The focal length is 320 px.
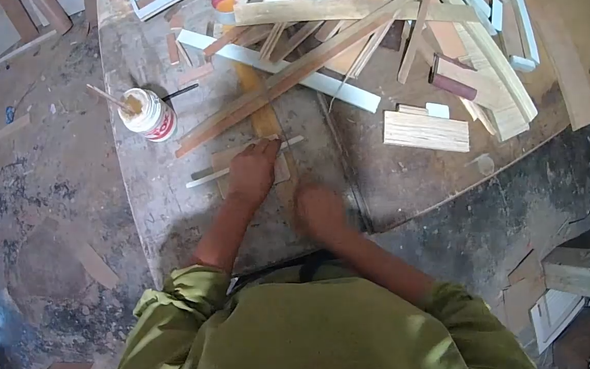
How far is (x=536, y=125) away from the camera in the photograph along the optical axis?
0.597 meters

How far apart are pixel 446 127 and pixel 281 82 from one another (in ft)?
1.105

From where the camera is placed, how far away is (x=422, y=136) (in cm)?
56.6

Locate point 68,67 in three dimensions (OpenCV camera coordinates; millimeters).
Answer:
(-1420, -693, 1503)

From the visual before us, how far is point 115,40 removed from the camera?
61.8 centimetres

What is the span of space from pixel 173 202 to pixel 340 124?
35.9 centimetres

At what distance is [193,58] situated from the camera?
2.013ft

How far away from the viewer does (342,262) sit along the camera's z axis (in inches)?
18.91

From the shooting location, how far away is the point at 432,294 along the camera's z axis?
14.98 inches

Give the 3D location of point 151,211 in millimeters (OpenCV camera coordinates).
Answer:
(-290, 62, 598)

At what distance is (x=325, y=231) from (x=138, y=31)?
615mm

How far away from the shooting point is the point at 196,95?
23.88 inches

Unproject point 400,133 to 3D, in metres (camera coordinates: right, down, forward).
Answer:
(0.198, -0.091, 0.563)

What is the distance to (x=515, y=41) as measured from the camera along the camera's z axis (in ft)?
1.949

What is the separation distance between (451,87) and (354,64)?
0.205 meters

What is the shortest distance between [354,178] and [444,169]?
18.5 centimetres

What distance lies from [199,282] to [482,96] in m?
0.630

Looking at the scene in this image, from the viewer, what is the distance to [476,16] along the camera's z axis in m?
0.579
